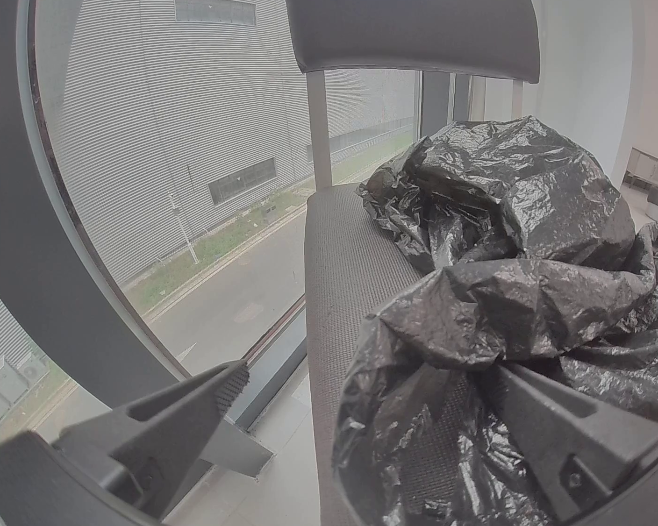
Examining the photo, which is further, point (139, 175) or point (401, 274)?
point (139, 175)

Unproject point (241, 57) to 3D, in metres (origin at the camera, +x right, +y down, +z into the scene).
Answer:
(-0.156, -0.340, 0.315)

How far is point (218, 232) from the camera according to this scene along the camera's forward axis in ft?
1.34

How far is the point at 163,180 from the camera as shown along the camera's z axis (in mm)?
300

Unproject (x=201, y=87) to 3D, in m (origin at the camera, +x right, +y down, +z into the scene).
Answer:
(-0.199, -0.258, 0.289)

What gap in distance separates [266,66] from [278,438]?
2.421 ft

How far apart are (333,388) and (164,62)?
416 millimetres

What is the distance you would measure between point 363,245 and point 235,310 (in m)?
0.39

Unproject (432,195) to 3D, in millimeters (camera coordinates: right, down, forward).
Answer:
(74, -49, 161)

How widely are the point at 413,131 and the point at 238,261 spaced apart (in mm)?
1163

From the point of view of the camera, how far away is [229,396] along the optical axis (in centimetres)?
8.9

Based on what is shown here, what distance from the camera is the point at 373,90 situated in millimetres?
709

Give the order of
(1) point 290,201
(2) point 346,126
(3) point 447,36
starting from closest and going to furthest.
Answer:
(3) point 447,36
(1) point 290,201
(2) point 346,126

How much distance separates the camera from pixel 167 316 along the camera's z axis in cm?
36.4

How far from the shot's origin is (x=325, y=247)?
0.682 feet

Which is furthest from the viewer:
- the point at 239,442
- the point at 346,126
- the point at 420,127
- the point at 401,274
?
the point at 420,127

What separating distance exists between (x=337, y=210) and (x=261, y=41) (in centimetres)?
37.1

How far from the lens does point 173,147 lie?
29.5 centimetres

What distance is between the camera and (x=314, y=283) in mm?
177

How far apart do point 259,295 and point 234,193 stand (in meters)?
0.24

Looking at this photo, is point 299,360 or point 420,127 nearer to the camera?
point 299,360

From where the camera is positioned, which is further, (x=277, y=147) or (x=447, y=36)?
(x=277, y=147)

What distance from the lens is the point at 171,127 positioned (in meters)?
0.28
